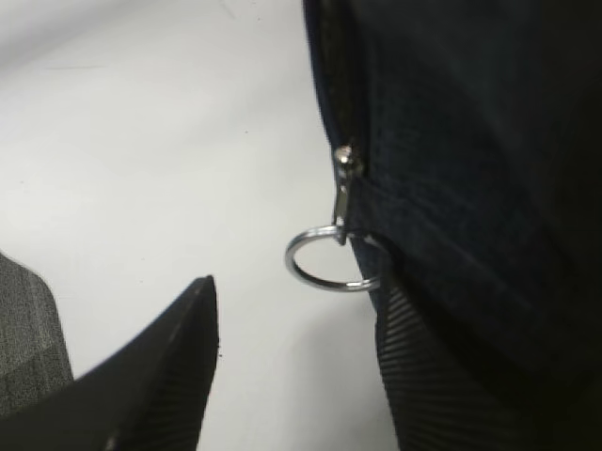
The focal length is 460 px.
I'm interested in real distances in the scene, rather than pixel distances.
Q1. How much is the distance from the spot at 4,274 to the spot at 185,256? Use a full sentence.
A1. The spot at 4,274 and the spot at 185,256 sit about 9.6 cm from each other.

Q2. Estimate how far from the lens the spot at 196,258 is. Use a full sentence.
A2. The spot at 196,258 lies at roughly 21.1 cm from the camera.

Q3. what is distance of the spot at 239,252 to the camera
Use a full sentence.
A3. Measured from the camera, the spot at 239,252 is 20.7 cm away.

Q4. The spot at 257,307 or the spot at 92,112, farther from camera? Use a full sentence.
A4. Checking the spot at 257,307 against the spot at 92,112, the farther from the camera turns out to be the spot at 92,112.

Q5. Tell me how far into the scene the spot at 185,256 sits, measured from the camera. Use a full sentence.
A5. The distance from the camera to the spot at 185,256 is 21.3 cm.

Q6. How far is the spot at 196,258 from the spot at 92,112? Use a full sentence.
A6. Taking depth into account, the spot at 196,258 and the spot at 92,112 are 14.2 cm apart.

Q7. Let me know the depth of the spot at 77,334. Use a full sentence.
A7. The spot at 77,334 is at a depth of 20.3 cm.

